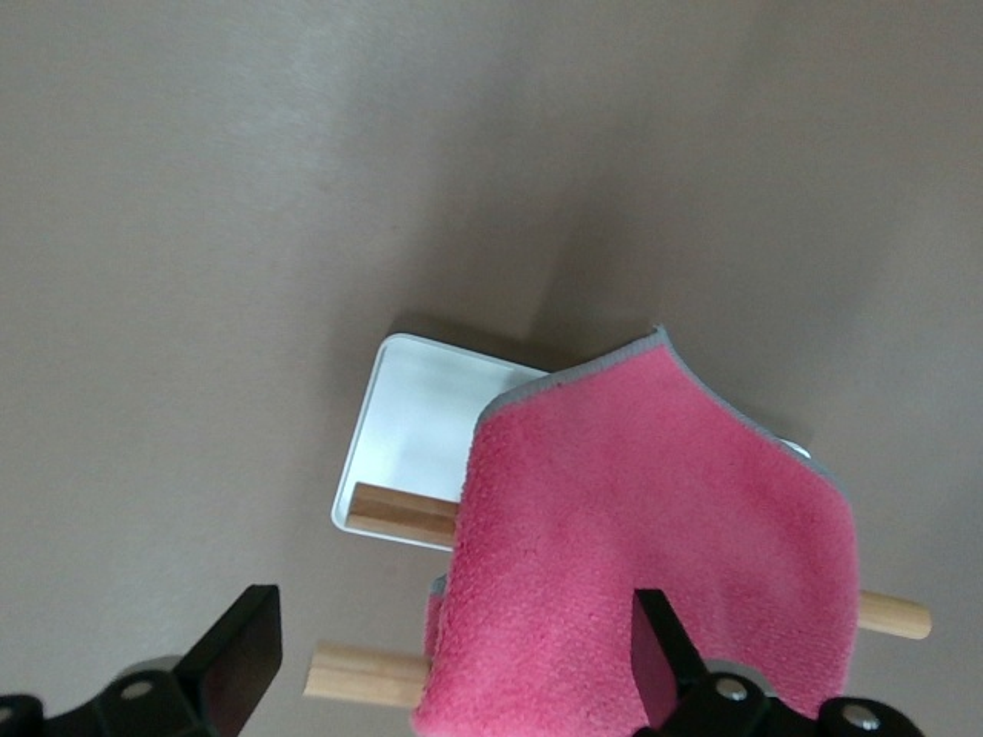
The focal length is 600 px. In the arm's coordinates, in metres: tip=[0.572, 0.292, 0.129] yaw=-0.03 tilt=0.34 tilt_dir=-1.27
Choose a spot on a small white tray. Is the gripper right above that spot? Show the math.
Small white tray: pixel (427, 392)
Going straight down, the gripper lands at: (455, 554)
Offset right in the picture: about -0.007 m
Offset up in the picture: about 0.004 m
Picture right, in the arm's axes = (cos(yaw), sin(yaw)) = (cos(-0.03), sin(-0.03)) = (1.000, -0.030)
Picture up, in the arm's axes = (-sin(yaw), cos(yaw)) = (0.030, 1.000)
Move = offset right * picture right + offset up * picture up = -0.007 * (1.000, -0.030) + 0.004 * (0.030, 1.000) = (-0.007, 0.004) m
Target = tip + move = (0.572, 0.292) + (-0.007, 0.004) = (0.565, 0.296) m
Distance to move = sqrt((-0.007)^2 + 0.004^2) = 0.008 m
Lined up (within 0.02 m)? 0.008 < 0.02, so yes
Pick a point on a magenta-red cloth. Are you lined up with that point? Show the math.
Magenta-red cloth: pixel (619, 479)
Going straight down, the gripper lands at: (455, 554)
Offset right in the picture: about 0.062 m
Offset up in the picture: about 0.000 m
Picture right, in the arm's axes = (cos(yaw), sin(yaw)) = (cos(-0.03), sin(-0.03)) = (1.000, -0.030)
Picture up, in the arm's axes = (-sin(yaw), cos(yaw)) = (0.030, 1.000)
Move = offset right * picture right + offset up * picture up = 0.062 * (1.000, -0.030) + 0.000 * (0.030, 1.000) = (0.062, -0.002) m
Target = tip + move = (0.572, 0.292) + (0.062, -0.002) = (0.634, 0.290) m
Distance to move = sqrt(0.062^2 + (-0.002)^2) = 0.062 m
Lined up (within 0.02 m)? 0.062 >= 0.02, so no
